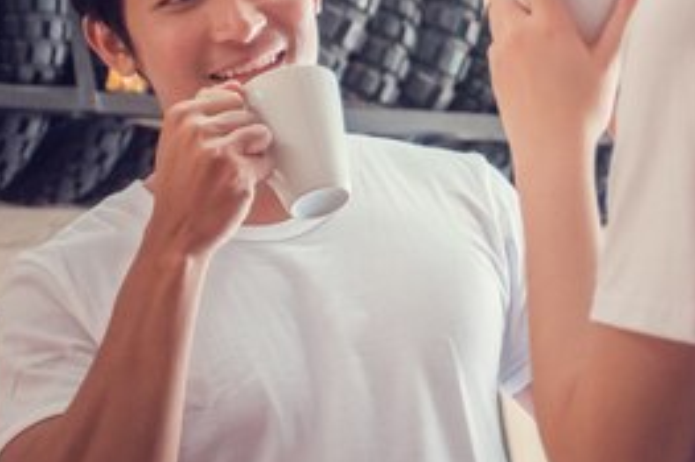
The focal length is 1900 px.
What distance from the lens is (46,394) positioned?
1.70m

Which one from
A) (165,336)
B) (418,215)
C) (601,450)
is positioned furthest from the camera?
(418,215)

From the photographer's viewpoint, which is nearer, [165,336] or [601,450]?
[601,450]

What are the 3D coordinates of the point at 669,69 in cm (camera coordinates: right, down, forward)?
(19, -9, 111)

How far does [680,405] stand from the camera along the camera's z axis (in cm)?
109

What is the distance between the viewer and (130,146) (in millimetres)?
3324

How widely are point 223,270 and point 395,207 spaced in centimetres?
19

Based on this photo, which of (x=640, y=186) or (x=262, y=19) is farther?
(x=262, y=19)

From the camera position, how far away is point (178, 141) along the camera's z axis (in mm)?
1650

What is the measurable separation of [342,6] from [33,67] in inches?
20.8

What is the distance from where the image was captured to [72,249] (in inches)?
71.2

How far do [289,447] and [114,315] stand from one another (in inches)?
8.0

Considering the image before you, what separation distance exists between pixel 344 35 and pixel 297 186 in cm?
157

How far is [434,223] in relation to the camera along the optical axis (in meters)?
1.87

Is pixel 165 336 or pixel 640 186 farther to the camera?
pixel 165 336

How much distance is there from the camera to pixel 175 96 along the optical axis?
1.90 m

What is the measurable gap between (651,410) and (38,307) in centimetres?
80

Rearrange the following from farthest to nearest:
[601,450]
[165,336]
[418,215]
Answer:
[418,215] > [165,336] > [601,450]

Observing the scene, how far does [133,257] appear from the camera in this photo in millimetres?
1792

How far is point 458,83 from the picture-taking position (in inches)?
137

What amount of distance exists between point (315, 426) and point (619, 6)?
0.55 meters

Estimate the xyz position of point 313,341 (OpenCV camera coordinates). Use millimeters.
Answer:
(-31, 101, 1758)

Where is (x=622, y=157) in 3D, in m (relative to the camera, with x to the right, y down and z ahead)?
(0.17, -0.04, 1.14)
